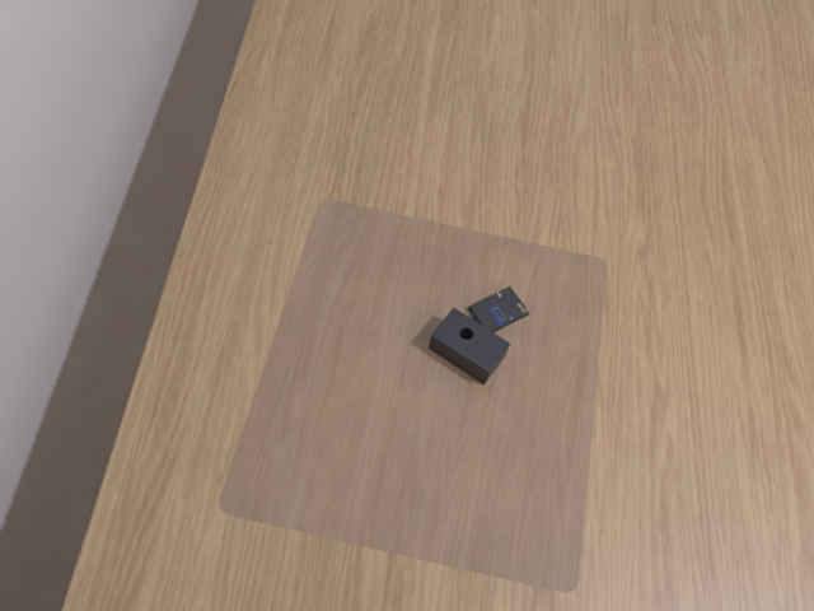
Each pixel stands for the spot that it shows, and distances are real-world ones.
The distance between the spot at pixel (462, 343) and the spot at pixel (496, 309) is 76 millimetres.
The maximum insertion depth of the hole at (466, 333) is 21 millimetres.
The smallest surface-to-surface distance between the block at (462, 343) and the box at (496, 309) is 9 millimetres.
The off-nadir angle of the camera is 31°.
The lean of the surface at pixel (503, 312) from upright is 90°.
